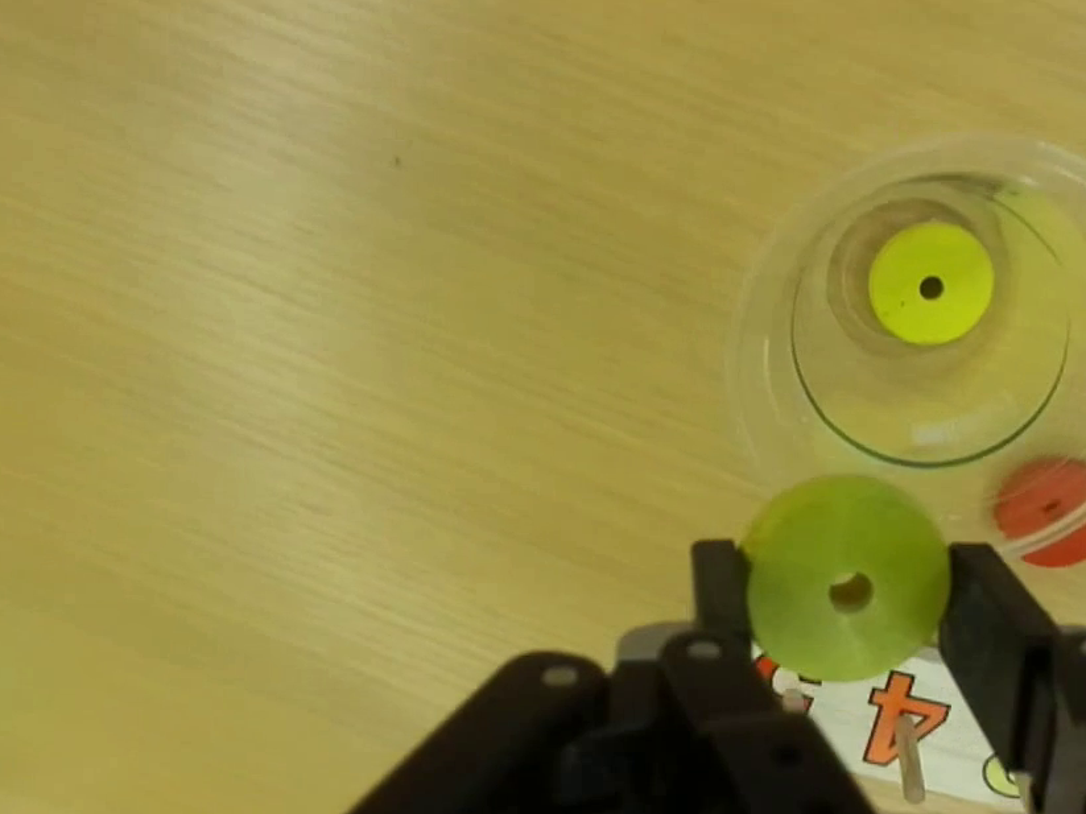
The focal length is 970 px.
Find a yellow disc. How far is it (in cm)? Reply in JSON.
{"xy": [933, 271], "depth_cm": 29.7}
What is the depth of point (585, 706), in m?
0.11
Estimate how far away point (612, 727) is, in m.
0.12
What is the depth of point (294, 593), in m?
0.39
